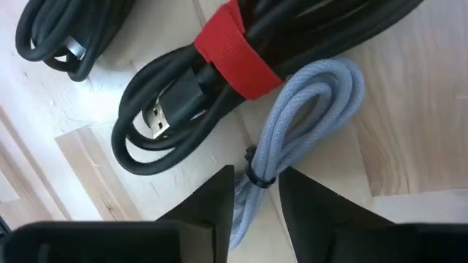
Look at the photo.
What distance lies between the coil and the tips of the gripper?
1: 2.6 cm 2: 8.4 cm 3: 4.6 cm 4: 15.1 cm
3

Is the red strap left or right of the gripper, and by how much? Report lengths in cm.
1.0 cm left

For the hand to aim right at the red strap, up or down according to its camera?
1: up 2: down
1

